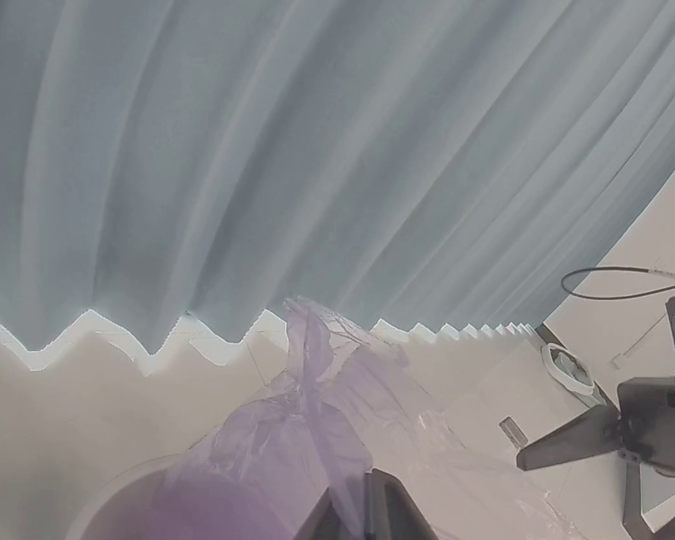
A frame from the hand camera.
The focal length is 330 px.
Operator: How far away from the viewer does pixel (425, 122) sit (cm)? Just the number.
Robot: 57.0
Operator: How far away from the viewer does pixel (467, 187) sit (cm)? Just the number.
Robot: 73.2
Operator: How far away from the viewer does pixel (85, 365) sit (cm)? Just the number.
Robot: 46.6
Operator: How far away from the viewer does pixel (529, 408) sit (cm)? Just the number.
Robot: 116.7
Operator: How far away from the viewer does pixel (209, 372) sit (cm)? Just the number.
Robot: 60.1
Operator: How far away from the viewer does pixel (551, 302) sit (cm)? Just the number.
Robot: 181.2
